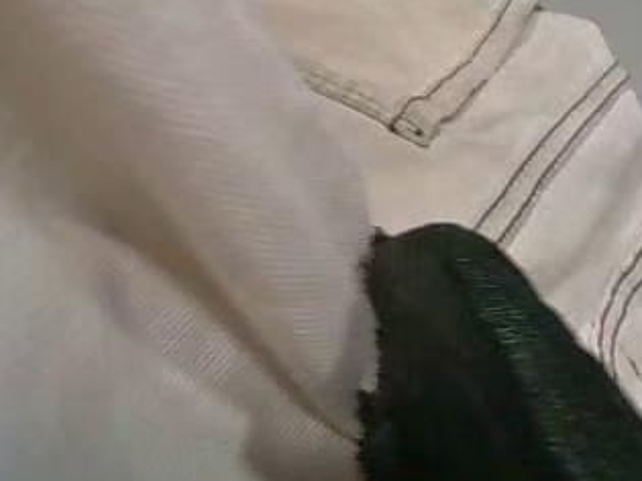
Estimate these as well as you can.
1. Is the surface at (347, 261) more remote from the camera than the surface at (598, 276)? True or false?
false
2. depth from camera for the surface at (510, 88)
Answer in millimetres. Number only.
309
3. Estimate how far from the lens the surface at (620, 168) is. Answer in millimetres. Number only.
310
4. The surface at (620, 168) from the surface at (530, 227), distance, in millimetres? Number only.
71
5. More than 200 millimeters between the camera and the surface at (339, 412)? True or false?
false
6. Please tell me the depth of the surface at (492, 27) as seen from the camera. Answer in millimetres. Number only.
344
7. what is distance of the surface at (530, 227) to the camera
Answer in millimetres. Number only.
258
